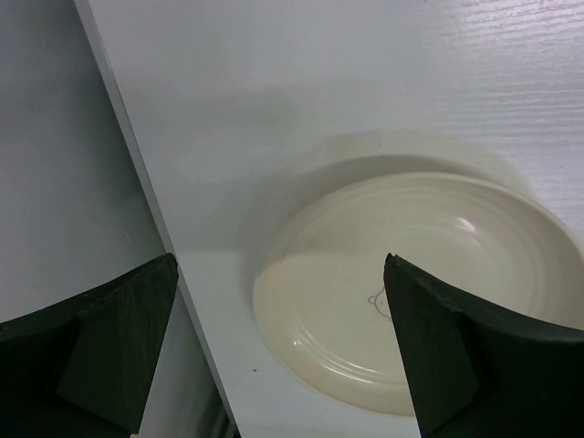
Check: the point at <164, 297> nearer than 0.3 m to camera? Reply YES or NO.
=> YES
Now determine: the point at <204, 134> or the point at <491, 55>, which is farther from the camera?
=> the point at <204, 134>
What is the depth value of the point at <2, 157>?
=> 0.212 m
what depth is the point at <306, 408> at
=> 0.327 m
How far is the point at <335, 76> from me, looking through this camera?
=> 0.181 m
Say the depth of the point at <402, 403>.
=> 0.277 m
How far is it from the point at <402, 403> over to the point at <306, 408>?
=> 0.095 m
